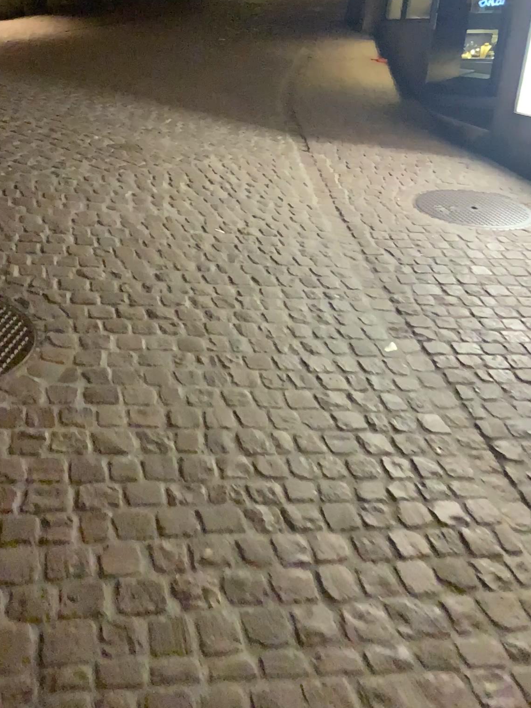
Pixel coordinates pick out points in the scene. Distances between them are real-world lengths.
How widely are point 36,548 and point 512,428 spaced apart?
1.56m

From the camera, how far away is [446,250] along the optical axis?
3.82m

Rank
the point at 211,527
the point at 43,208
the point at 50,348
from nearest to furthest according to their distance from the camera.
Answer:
1. the point at 211,527
2. the point at 50,348
3. the point at 43,208

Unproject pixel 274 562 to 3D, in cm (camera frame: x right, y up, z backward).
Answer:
(2, -49, -181)

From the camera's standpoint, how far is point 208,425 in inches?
88.0

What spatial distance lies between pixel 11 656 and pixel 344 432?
1.19 m

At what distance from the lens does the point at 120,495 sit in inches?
74.8

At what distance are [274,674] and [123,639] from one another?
312mm

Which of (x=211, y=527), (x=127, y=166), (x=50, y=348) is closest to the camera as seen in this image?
(x=211, y=527)

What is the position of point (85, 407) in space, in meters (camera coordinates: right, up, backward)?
(-0.53, -0.16, -2.19)

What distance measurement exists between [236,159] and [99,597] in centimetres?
355

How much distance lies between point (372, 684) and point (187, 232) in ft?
7.87

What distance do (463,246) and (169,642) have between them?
287 cm

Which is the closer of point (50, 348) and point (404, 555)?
point (404, 555)

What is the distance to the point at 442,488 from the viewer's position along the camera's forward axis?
2171mm

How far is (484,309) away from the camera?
3237mm

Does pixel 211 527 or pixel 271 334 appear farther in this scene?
pixel 271 334

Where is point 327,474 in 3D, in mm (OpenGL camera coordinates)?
(174, -340, -2135)

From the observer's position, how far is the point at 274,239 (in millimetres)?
3653

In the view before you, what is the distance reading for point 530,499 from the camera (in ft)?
7.22

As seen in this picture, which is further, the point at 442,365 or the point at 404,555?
the point at 442,365

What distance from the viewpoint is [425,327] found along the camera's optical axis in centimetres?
304

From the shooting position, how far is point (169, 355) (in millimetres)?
2540
